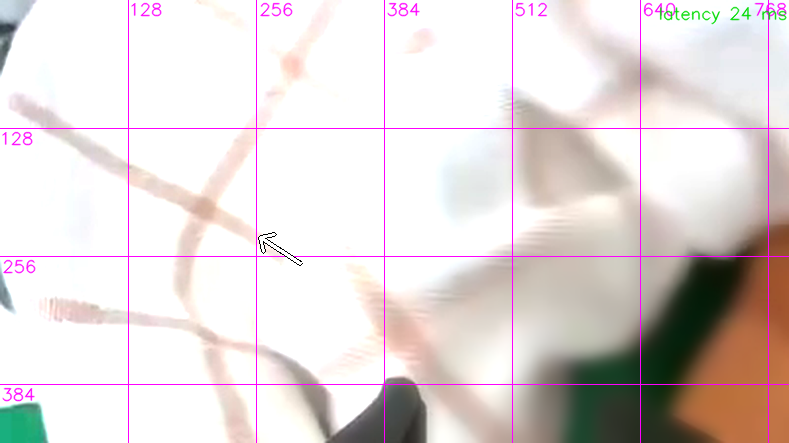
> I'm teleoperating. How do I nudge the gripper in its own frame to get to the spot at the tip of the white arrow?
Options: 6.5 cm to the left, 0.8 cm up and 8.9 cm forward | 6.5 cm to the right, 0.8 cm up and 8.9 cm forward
6.5 cm to the left, 0.8 cm up and 8.9 cm forward
